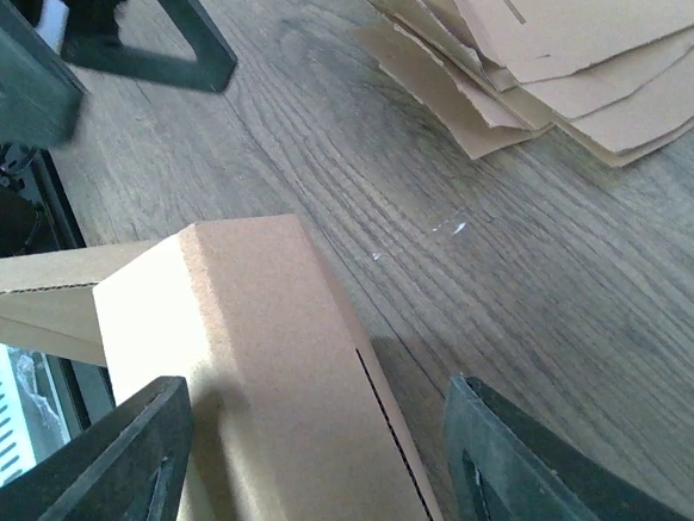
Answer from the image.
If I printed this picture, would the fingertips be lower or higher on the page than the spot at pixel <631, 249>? lower
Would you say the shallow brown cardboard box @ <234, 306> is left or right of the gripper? left
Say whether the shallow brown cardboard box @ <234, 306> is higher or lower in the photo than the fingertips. higher
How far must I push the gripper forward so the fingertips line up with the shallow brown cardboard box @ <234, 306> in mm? 16 millimeters
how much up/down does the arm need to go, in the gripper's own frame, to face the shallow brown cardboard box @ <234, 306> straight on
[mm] up 13 millimeters
